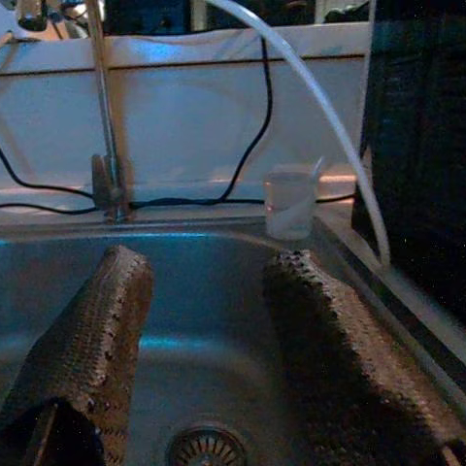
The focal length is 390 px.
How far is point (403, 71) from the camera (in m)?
0.337
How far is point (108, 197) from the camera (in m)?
0.506
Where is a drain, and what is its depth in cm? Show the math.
Position in the image: (207, 447)
Edges: (169, 446), (244, 446)
Span in the image = 244 - 169 = 75 px
True span ≈ 8.0 cm
Distance from the camera = focal length * true span / span in the image = 390 * 8.0 / 75 = 41.6 cm
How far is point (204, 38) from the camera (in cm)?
48.7
